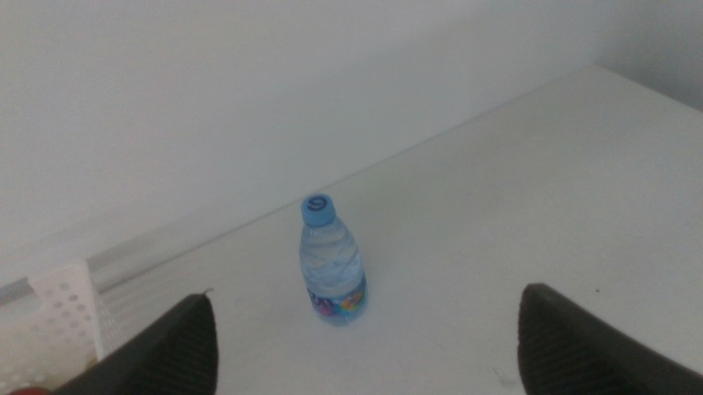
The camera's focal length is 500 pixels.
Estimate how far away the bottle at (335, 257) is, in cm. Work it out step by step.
Actual span ≈ 5.9 cm
Opposite edges: (302, 266), (358, 252)
Apparent span = √((358 − 302)² + (266 − 252)²) = 58 px
Distance from the camera = focal length × actual span ÷ apparent span = 500 × 5.9 ÷ 58 = 50.9 cm
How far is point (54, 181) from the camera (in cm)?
53.5
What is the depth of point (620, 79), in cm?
81.3
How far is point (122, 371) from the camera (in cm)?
8.1
